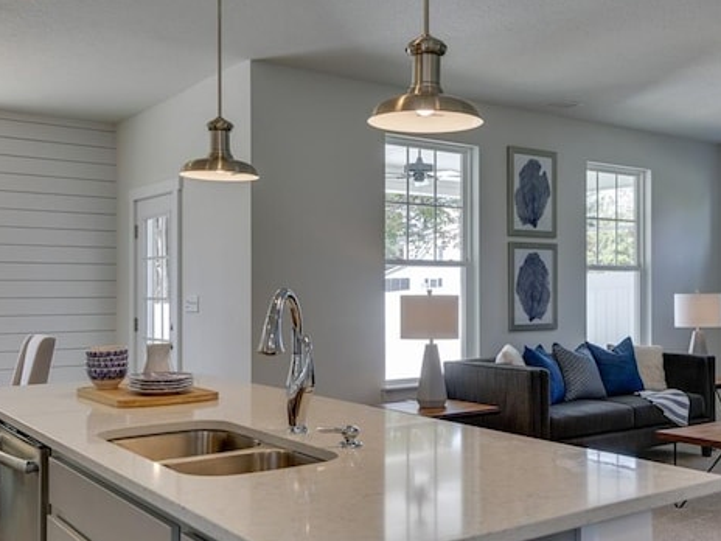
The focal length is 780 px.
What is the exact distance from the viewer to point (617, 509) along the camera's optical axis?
4.49 ft

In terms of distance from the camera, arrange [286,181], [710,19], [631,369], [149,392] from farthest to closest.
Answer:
1. [631,369]
2. [286,181]
3. [710,19]
4. [149,392]

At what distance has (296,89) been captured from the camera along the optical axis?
4967 mm

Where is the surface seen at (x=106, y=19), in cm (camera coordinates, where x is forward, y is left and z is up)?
(403, 130, 129)

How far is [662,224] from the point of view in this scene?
7.12m

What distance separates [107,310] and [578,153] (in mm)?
4184

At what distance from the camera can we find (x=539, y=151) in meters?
6.26

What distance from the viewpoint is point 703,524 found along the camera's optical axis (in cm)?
412

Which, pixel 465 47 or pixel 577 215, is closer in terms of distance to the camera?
pixel 465 47

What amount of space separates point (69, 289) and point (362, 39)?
3482 millimetres

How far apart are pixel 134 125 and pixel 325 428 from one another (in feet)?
16.0

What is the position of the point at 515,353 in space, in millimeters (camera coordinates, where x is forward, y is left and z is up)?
(5451, -1080, -581)

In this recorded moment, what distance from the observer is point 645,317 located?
23.1 feet

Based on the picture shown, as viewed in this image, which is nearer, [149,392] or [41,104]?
[149,392]

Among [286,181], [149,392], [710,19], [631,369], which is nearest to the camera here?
[149,392]

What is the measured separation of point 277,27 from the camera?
416 cm

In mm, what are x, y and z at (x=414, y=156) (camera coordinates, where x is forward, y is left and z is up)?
(5710, -391, 833)

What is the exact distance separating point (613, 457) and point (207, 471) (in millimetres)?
981

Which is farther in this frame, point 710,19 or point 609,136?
point 609,136

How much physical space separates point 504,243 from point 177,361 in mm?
2604

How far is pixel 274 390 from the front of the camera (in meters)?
2.91

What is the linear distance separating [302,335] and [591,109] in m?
4.79

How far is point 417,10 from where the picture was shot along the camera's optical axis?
3.89 metres
